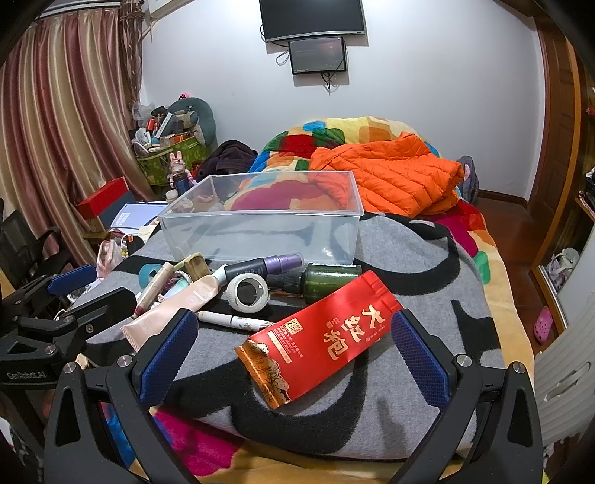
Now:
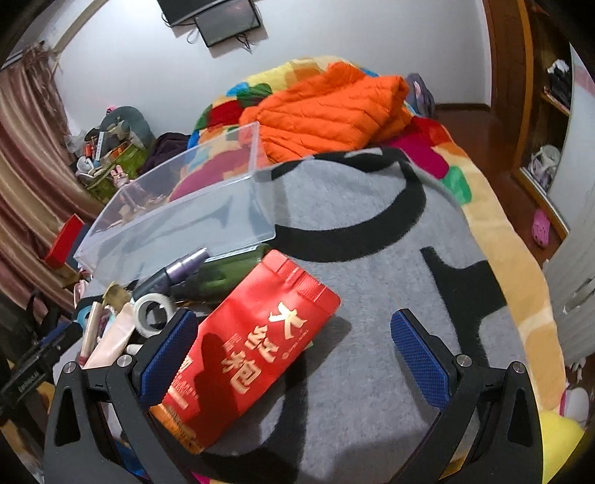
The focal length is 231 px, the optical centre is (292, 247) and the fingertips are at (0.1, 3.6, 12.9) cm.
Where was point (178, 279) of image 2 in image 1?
[273, 271]
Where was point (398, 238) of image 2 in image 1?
[438, 290]
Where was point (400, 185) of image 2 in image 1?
[444, 255]
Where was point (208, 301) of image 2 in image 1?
[300, 294]
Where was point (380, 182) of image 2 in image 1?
[432, 249]
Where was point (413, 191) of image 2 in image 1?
[452, 261]
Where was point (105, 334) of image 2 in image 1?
[173, 295]
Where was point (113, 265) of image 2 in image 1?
[185, 240]
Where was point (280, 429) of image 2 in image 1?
[345, 397]
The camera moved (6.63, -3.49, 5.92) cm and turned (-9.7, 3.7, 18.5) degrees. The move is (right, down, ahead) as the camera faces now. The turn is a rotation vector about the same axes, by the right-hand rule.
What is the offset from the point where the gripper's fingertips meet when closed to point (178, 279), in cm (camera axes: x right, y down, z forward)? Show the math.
Same point in image 1: (273, 271)
Lens distortion: too large to triangulate
Depth ≈ 18.3 cm
Right of the camera ≈ -10.0 cm
Down from the camera ≈ 2.8 cm
Offset = (right, down, depth) - fingertips = (-10.0, 2.8, 18.3) - (0.1, 3.6, 12.9) = (-10.1, -0.8, 5.4) cm
Would the fingertips close on that exact spot? no
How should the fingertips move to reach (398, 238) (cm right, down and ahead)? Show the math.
Same point in image 1: (438, 290)
Lens distortion: noticeable, but triangulation still works here
Without the rotation = (438, 290) rotated by (9.7, -3.7, -18.5) degrees = (418, 206)
Disparity in y = 206 - 238 = -32 px
Pixels from centre = 206 - 247 = -41 px
Depth = (focal length × move down - pixels from centre × move ahead) / disparity = (231 × (-3.49) - (-41) × 5.92) / (-32) = (-806.19 - (-242.72)) / (-32) = -563.47 / (-32) = 17.6 cm
Right of the camera ≈ 8.8 cm
Down from the camera ≈ -0.7 cm
Offset = (right, down, depth) - fingertips = (8.8, -0.7, 17.6) - (0.1, 3.6, 12.9) = (8.7, -4.3, 4.7) cm
Would the fingertips close on that exact spot? no
